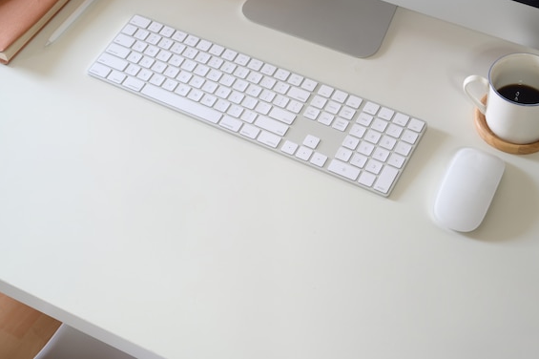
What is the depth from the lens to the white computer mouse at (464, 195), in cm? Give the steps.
Edge pixels: (484, 151), (450, 230)
Real size across the line of sight ~ 9.8 cm
Apparent size = sqrt((484 - 450)**2 + (230 - 151)**2) = 86 px
Focal length ~ 710 px
Distance from the camera = focal length * real size / apparent size = 710 * 9.8 / 86 = 80.9 cm
